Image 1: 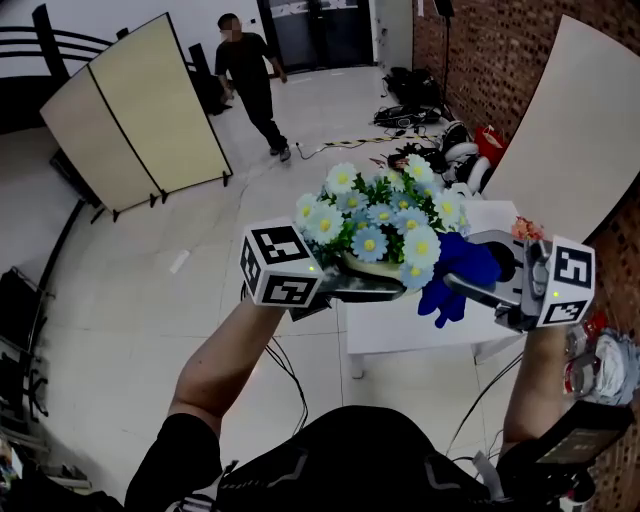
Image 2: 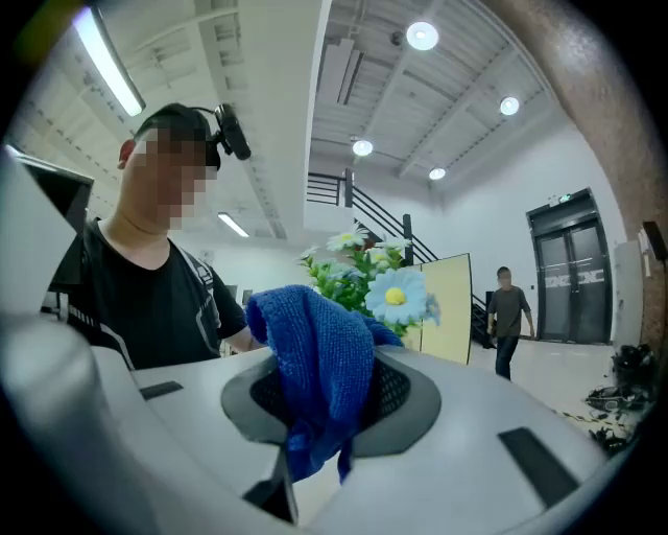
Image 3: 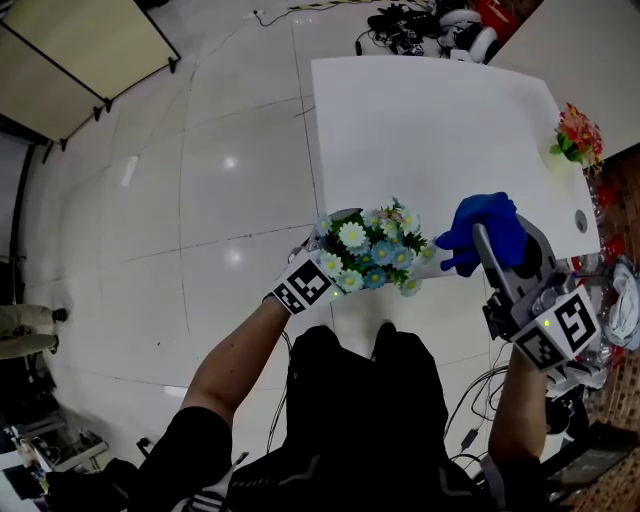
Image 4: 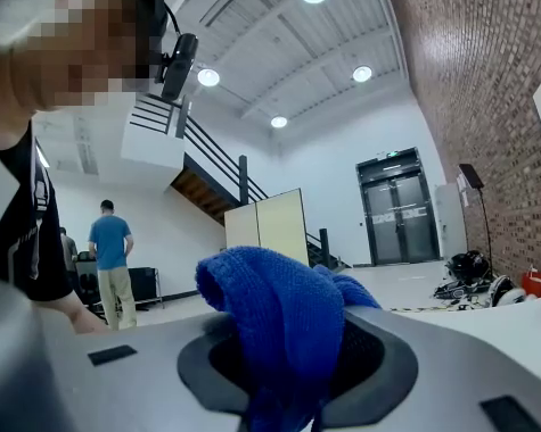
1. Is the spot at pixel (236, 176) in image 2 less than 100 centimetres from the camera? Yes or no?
No.
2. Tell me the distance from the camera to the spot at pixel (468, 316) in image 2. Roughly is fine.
169 centimetres, roughly.
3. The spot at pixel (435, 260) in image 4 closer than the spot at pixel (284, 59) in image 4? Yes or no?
Yes.
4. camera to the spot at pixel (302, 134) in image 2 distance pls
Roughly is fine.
Close to 114 centimetres.
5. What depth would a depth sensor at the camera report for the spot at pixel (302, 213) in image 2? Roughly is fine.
About 265 centimetres.
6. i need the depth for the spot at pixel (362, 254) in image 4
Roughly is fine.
489 centimetres, roughly.
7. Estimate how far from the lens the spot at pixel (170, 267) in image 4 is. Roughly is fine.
It's roughly 402 centimetres from the lens.
